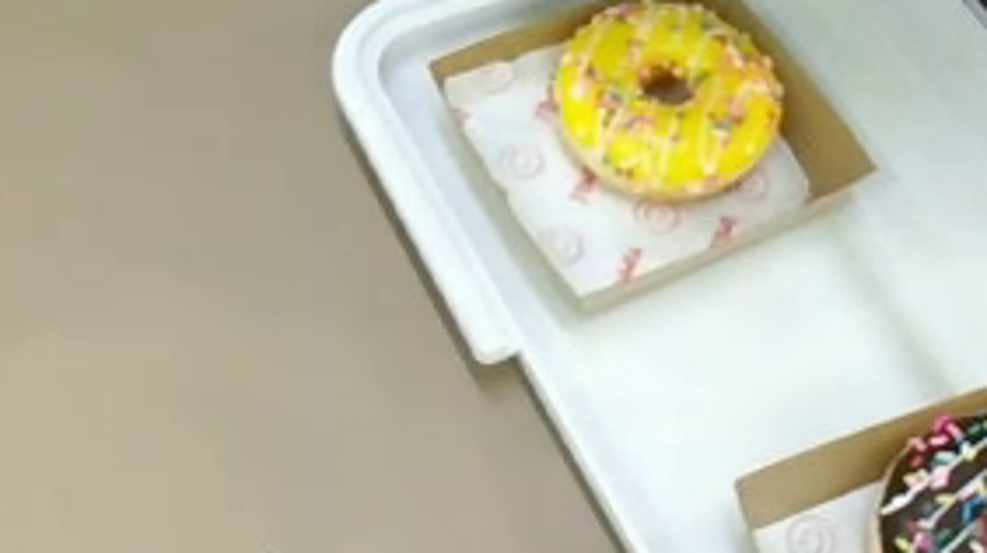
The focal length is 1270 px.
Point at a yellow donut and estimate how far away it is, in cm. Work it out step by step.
Pixel: (670, 99)
Edges: (564, 51), (765, 151)
Size in pixels = √((765 − 564)² + (151 − 51)²) = 225 px
True size ≈ 9.4 cm
Distance = focal length × true size ÷ size in pixels = 1270 × 9.4 ÷ 225 = 53.1 cm
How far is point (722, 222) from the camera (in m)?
0.519
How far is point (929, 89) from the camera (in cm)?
57.4
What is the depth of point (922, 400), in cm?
48.6
